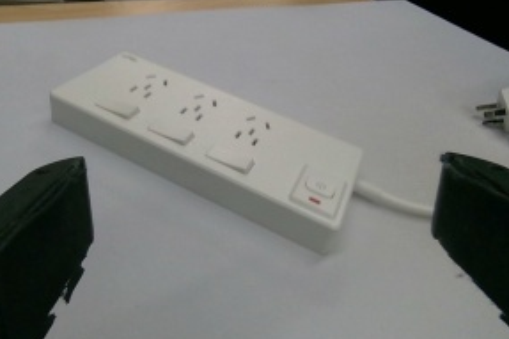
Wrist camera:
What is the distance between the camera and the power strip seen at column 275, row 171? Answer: approx. 24.4 centimetres
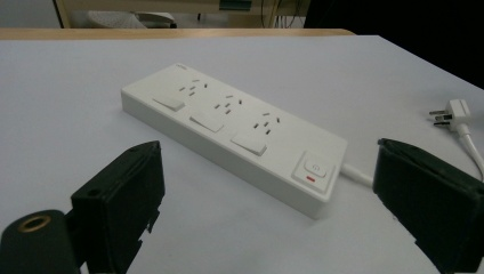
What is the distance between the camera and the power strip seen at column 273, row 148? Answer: approx. 21.4 centimetres
